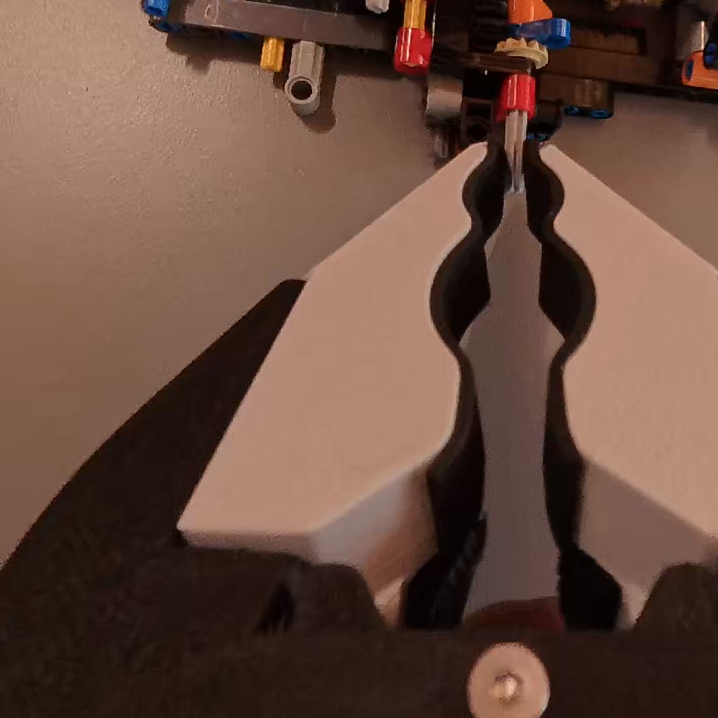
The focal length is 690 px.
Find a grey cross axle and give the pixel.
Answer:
[516,131]

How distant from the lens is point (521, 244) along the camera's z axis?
6.34 inches

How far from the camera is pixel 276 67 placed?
161mm

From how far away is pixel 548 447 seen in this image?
80 millimetres

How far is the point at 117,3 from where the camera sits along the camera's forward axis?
0.17m
